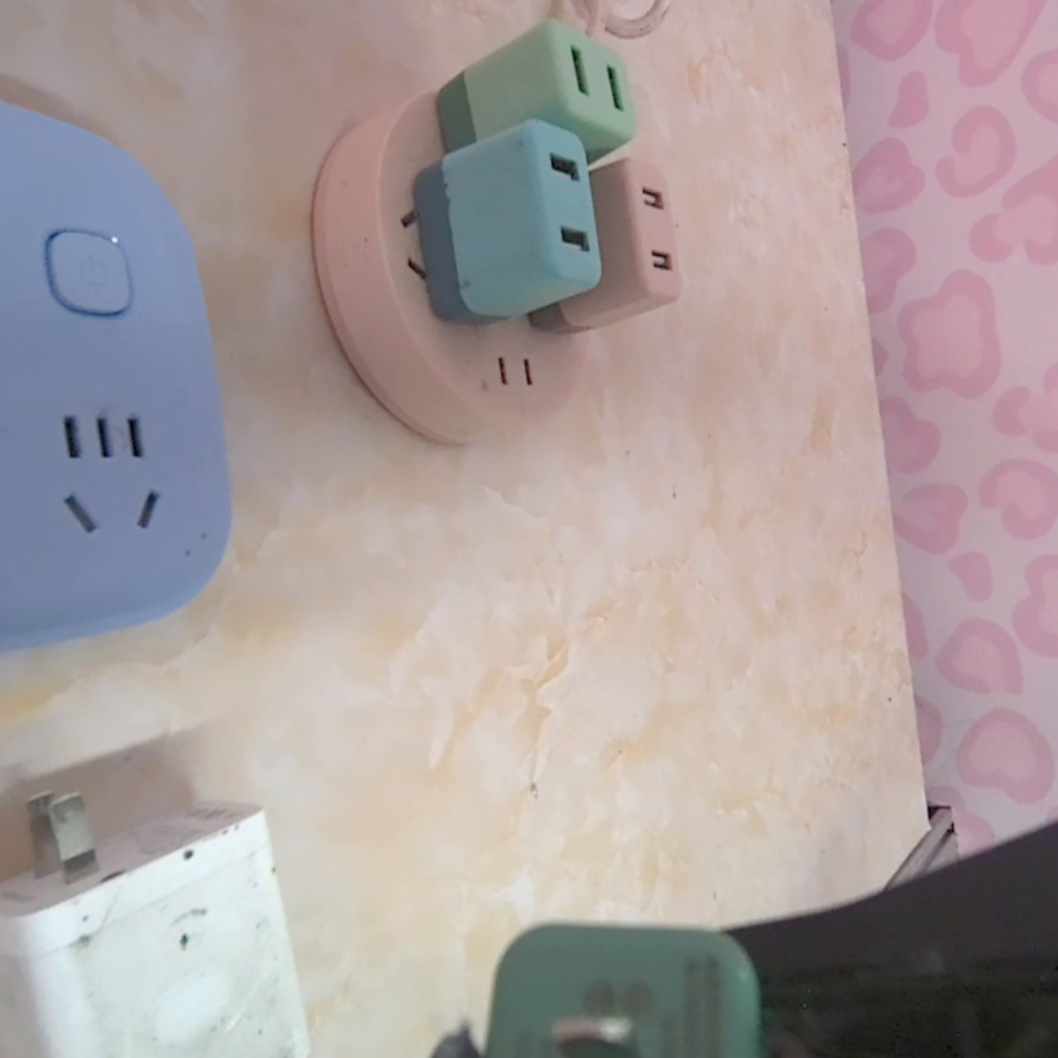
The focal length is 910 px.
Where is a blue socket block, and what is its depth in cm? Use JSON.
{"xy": [507, 199], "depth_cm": 24.5}
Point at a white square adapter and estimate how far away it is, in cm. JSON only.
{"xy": [135, 959], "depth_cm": 18.1}
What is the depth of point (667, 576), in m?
0.415
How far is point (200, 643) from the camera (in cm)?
23.1
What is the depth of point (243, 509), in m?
0.243
